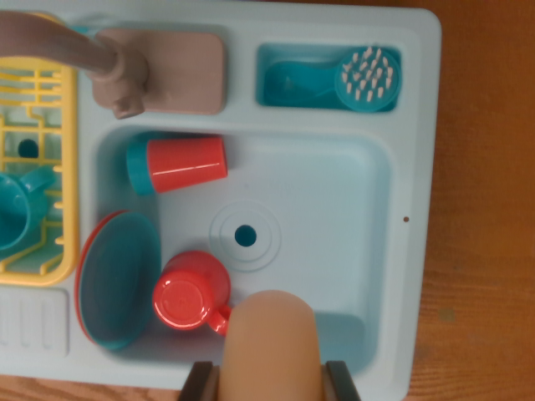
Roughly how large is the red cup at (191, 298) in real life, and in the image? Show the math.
Actual size ≈ 6.2 cm
Opposite edges: (188, 329), (198, 251)
Size in pixels = √((198 − 188)² + (329 − 251)²) = 79 px
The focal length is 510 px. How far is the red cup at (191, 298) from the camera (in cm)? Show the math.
Distance = focal length × actual size ÷ size in pixels = 510 × 6.2 ÷ 79 = 40.0 cm
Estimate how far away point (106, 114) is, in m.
0.341
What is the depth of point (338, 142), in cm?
39.2
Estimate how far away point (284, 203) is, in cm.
40.5
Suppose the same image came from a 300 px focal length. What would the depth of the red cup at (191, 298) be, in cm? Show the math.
Distance = focal length × actual size ÷ size in pixels = 300 × 6.2 ÷ 79 = 23.5 cm
